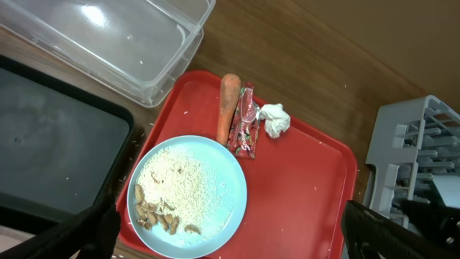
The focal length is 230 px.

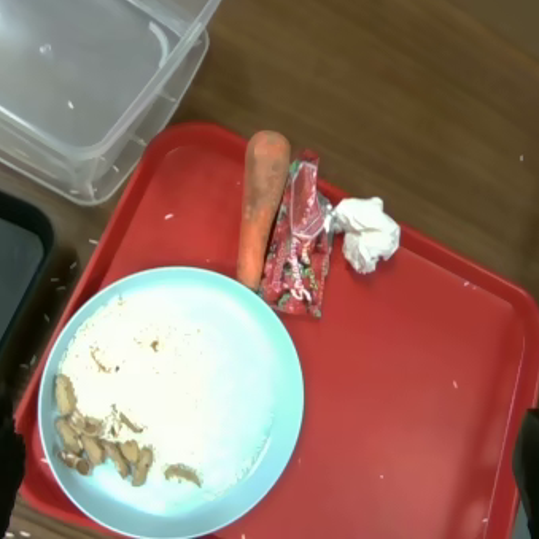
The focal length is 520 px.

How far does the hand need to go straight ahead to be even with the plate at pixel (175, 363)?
Approximately 23.1 centimeters.
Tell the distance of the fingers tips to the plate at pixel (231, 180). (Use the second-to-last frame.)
Approximately 30.5 centimeters.
